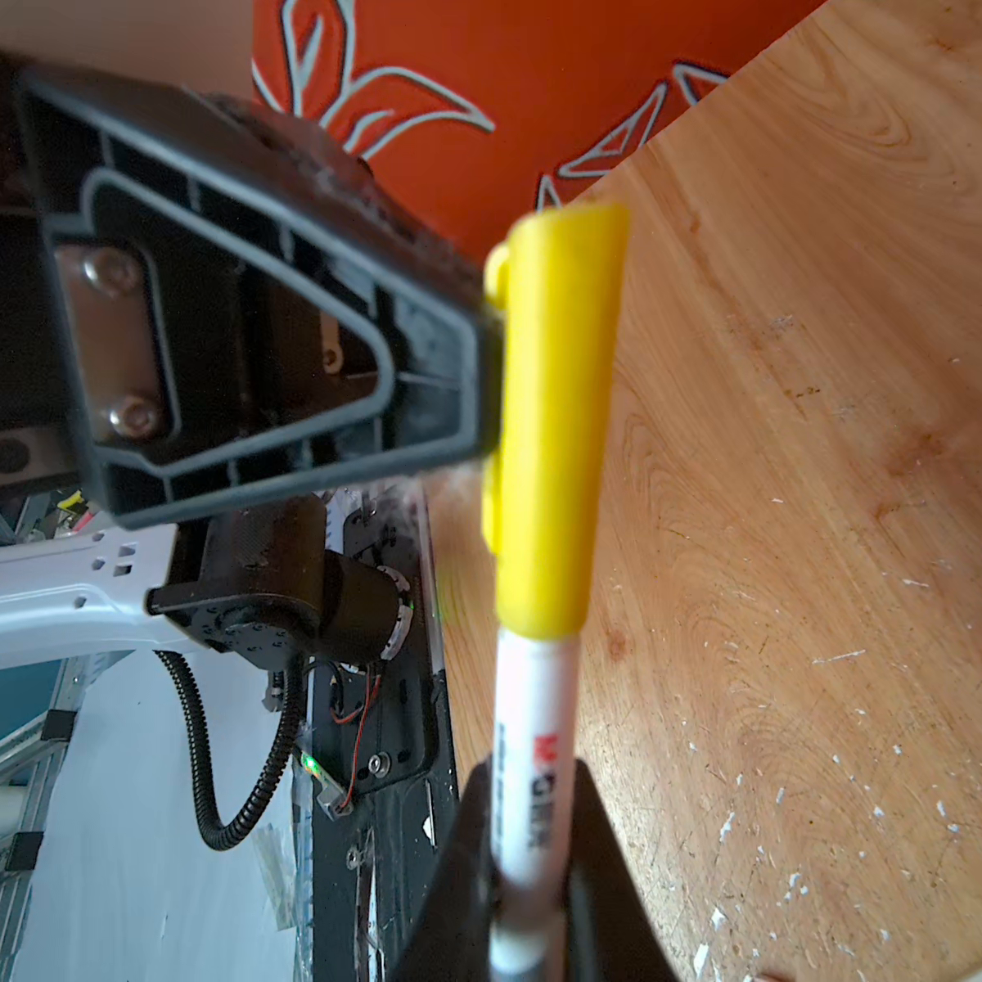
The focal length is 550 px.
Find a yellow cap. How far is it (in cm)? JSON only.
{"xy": [555, 271], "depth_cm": 5.0}
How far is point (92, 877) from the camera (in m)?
0.471
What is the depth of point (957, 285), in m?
0.273
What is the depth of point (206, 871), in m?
0.399
